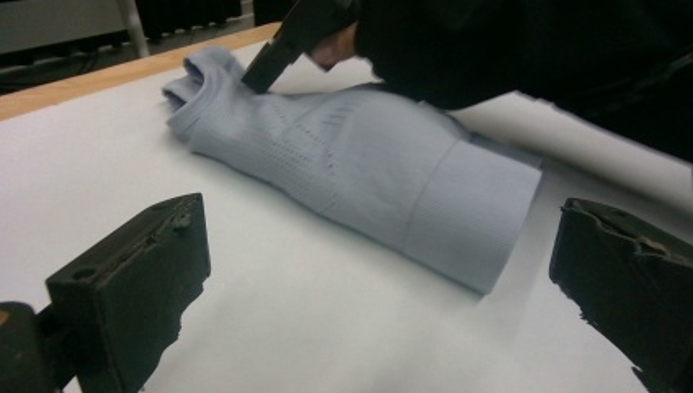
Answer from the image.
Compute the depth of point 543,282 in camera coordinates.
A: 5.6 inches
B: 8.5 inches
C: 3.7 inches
B
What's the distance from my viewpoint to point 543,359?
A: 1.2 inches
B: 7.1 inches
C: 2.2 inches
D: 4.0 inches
B
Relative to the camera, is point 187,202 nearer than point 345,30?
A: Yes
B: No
A
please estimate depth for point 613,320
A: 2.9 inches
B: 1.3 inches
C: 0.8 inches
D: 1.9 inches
A
